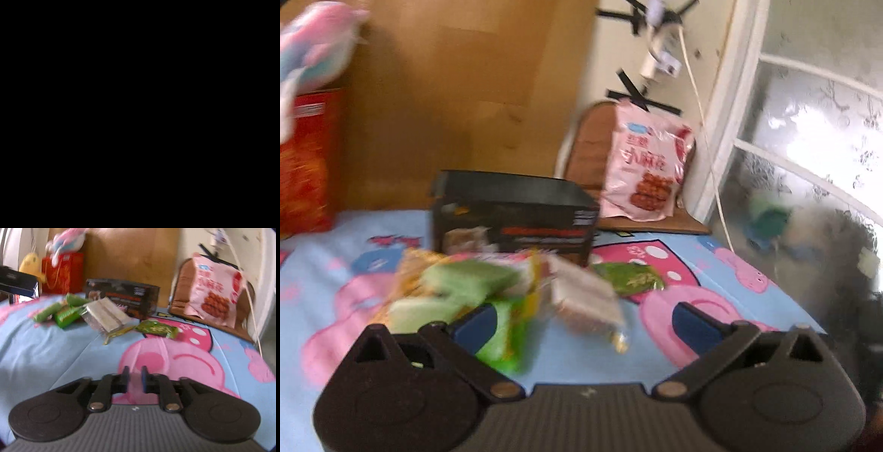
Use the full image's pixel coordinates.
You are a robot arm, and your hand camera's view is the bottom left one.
pixel (x=58, y=364) camera distance: 6 in
the big pink snack bag near (x=214, y=297) distance from lens: 13 in
the red gift bag near (x=64, y=273) distance from viewpoint: 17 in
